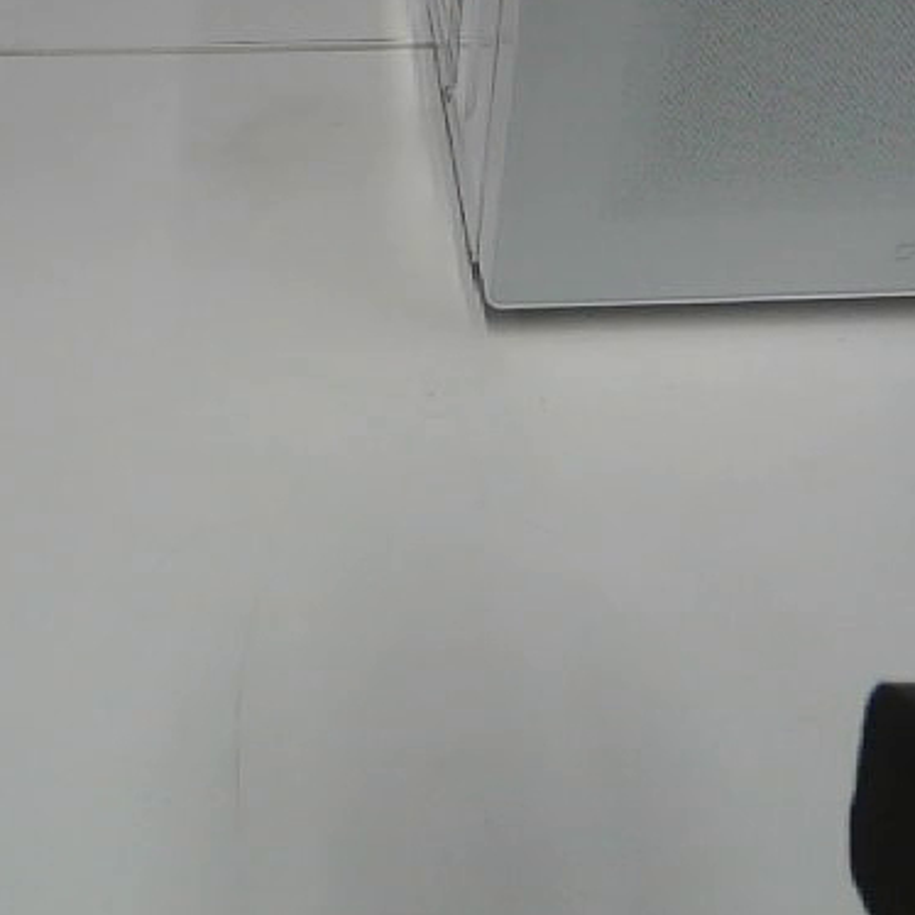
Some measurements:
Left or right of the claw is the microwave at (696, 111)?
right
Approach-axis distance from fingertips to the microwave at (696, 111), please.
approximately 37.5 centimetres
In the gripper's camera frame: up or down to point at the microwave at (696, 111)?
up
